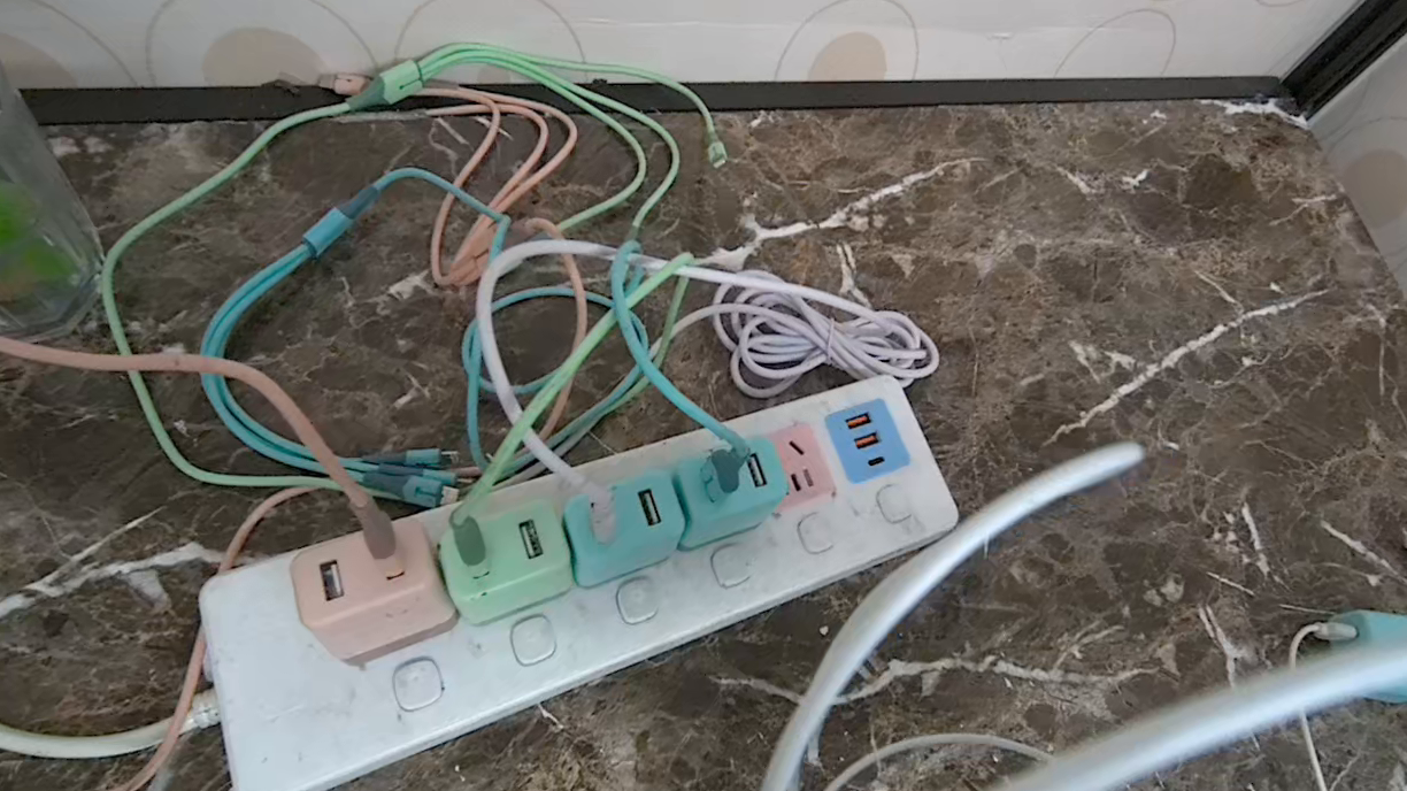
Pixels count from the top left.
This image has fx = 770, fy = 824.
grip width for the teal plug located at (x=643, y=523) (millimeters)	40
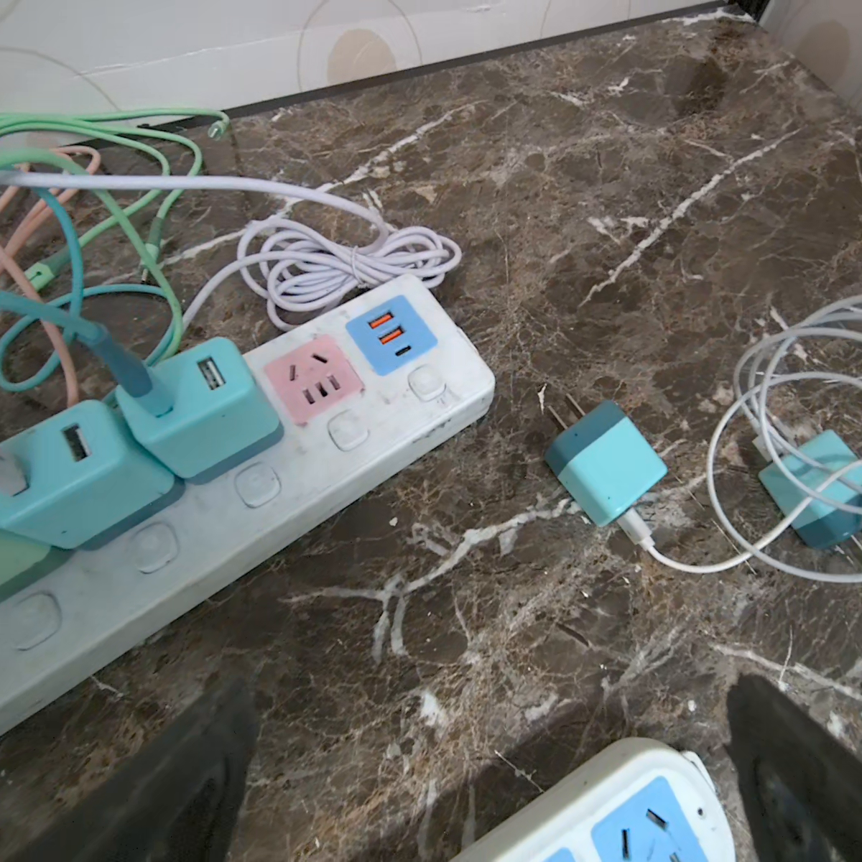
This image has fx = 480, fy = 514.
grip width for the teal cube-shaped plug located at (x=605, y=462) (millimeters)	44
